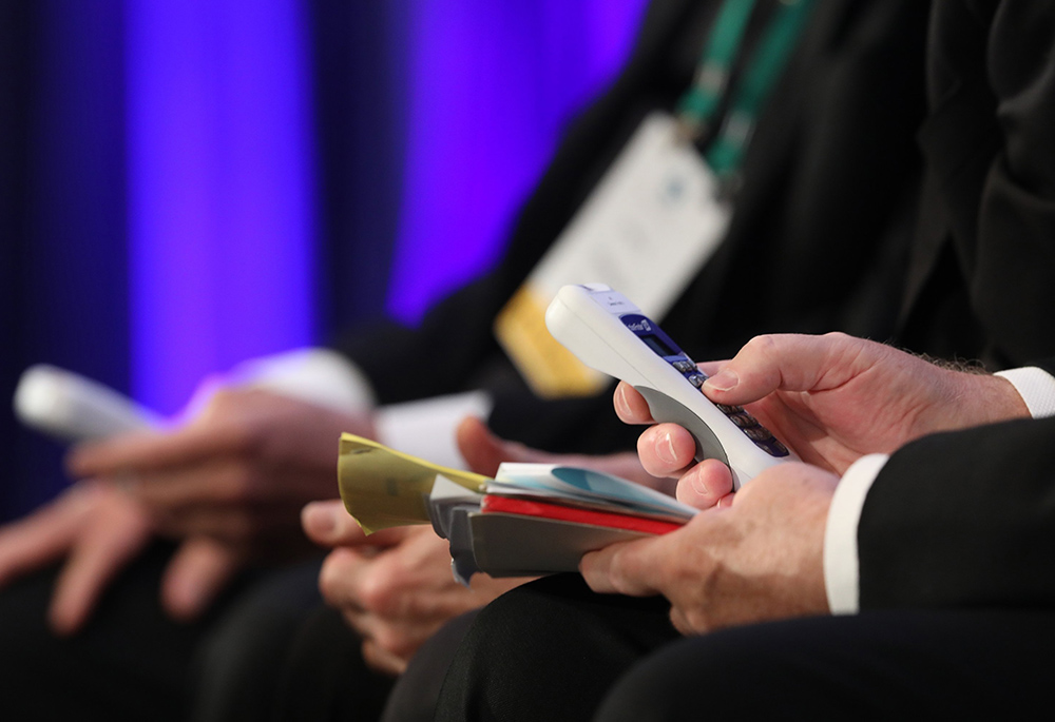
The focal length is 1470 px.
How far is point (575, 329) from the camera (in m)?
0.80
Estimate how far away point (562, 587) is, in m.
0.76
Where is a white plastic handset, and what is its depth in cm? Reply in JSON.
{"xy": [659, 376], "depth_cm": 79.1}
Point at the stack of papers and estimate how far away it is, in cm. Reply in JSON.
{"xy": [503, 507], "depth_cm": 70.0}
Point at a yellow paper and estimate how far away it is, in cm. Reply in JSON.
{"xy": [389, 484], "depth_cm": 72.2}
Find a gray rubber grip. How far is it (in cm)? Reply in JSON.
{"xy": [686, 421], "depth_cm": 79.5}
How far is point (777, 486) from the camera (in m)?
0.70
